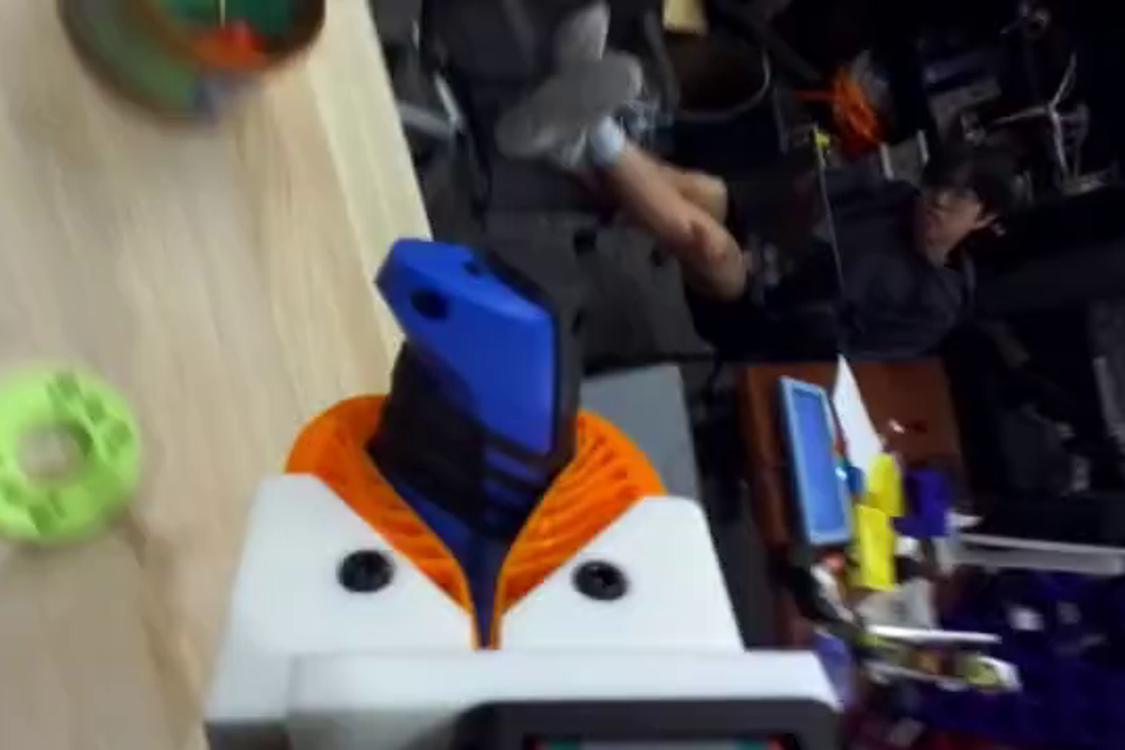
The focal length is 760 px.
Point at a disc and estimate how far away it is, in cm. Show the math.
Pixel: (42, 453)
Edges: (41, 367), (41, 544)
Size in pixels = 544 - 367 = 177 px
Actual size ≈ 9.2 cm
Distance from the camera = focal length × actual size / size in pixels = 760 × 9.2 / 177 = 39.5 cm
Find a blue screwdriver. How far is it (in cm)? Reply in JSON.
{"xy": [471, 386], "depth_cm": 15.8}
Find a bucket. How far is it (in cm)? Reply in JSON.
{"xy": [201, 32], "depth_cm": 42.5}
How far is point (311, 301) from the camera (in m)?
0.54
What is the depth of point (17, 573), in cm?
38.1
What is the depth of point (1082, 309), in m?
2.37
